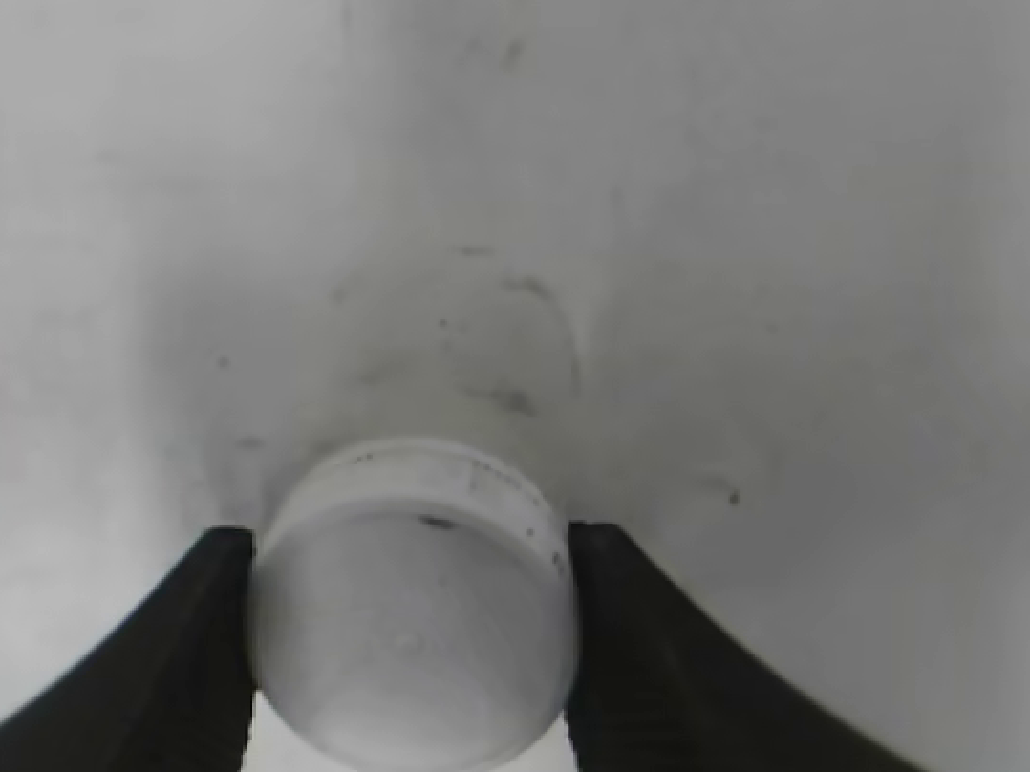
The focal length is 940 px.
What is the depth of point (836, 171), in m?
0.102
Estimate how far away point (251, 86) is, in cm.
10.4
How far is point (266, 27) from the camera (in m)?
0.102
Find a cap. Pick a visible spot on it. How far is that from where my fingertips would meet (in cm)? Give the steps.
Where the fingertips would meet: pixel (414, 595), depth ≈ 12.1 cm
Cap: pixel (413, 635), depth ≈ 10.3 cm
Ahead = object depth - fingertip depth = 10.3 - 12.1 = -1.8 cm
Right of the fingertips ≈ 0.0 cm
Down from the fingertips ≈ 0.1 cm
Distance = sqrt(ahead^2 + right^2 + down^2) = sqrt((-1.8)^2 + 0.0^2 + 0.1^2) = 1.8 cm
